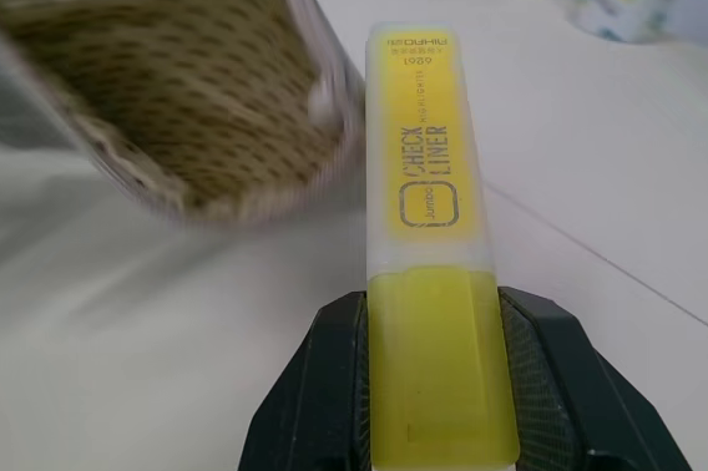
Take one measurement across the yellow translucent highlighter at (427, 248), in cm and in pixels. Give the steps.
Real size ≈ 2.4 cm
Edges: (368, 250), (489, 246)
Size in pixels = sqrt((489 - 368)^2 + (250 - 246)^2) = 121 px
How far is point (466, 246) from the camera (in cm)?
9.6
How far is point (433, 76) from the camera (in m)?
0.12
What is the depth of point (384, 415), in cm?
8.1
